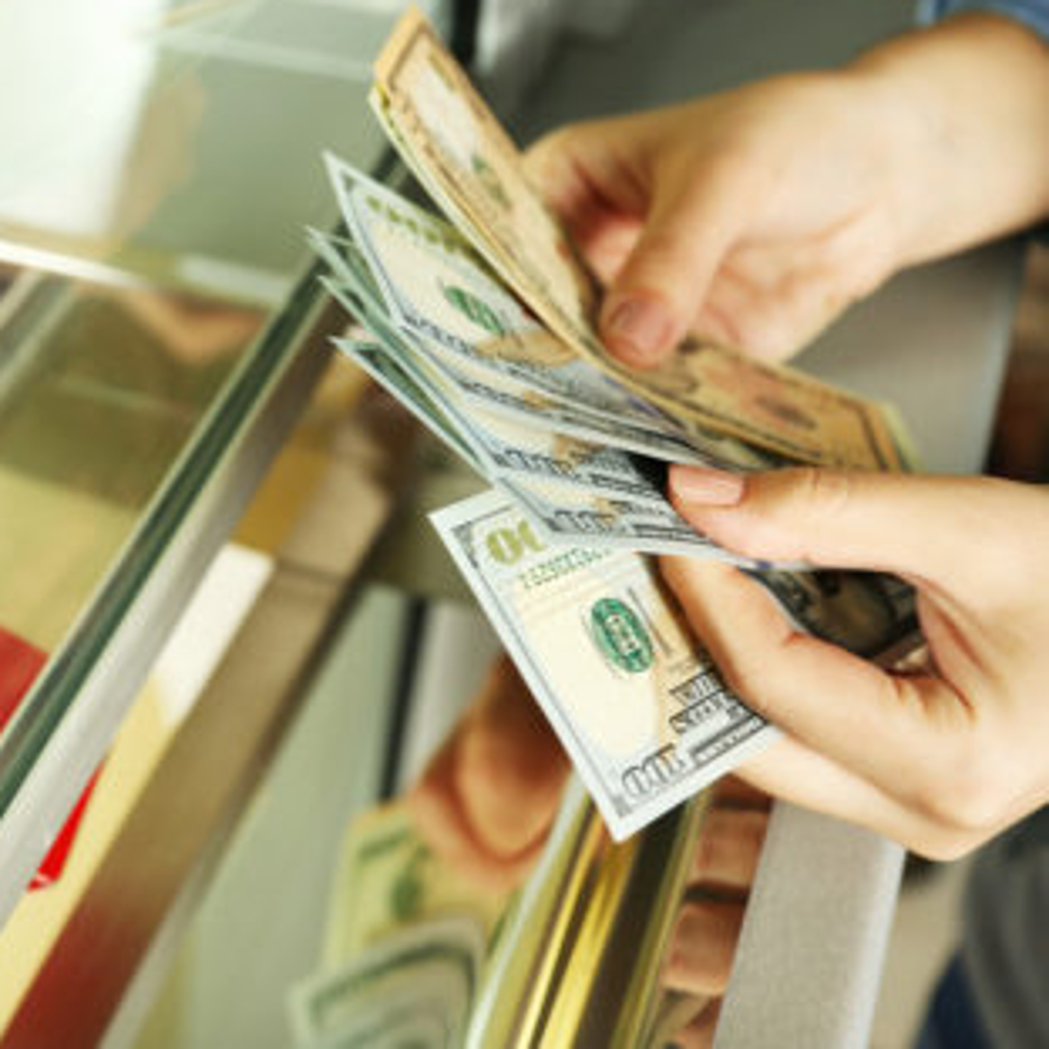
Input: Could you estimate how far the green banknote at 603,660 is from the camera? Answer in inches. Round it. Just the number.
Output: 23
